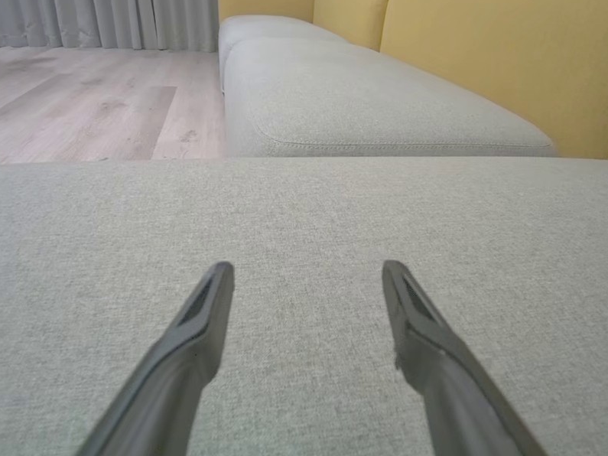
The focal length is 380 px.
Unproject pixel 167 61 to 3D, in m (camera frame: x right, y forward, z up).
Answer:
(-1.007, 2.799, 1.232)

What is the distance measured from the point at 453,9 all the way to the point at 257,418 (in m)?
1.20

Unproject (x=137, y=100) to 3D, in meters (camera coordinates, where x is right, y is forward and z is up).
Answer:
(-0.824, 1.864, 0.630)

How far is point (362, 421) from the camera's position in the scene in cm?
13.9

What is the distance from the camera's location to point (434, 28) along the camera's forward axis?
1.12 meters

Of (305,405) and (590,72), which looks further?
(590,72)

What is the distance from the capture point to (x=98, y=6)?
3.01 m

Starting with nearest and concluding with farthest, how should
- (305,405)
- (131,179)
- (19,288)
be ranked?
(305,405) < (19,288) < (131,179)

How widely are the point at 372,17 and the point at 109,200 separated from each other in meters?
1.57

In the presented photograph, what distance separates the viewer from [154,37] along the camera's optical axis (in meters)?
3.20

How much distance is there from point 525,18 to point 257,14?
6.832 feet

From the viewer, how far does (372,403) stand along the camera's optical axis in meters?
0.14

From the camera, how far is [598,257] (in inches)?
9.30

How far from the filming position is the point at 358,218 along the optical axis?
0.26 metres

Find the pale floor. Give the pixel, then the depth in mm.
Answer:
[10,108], 1650 mm

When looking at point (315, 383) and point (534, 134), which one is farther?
point (534, 134)

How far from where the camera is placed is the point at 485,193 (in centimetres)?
30.8

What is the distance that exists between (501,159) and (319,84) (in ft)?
1.33
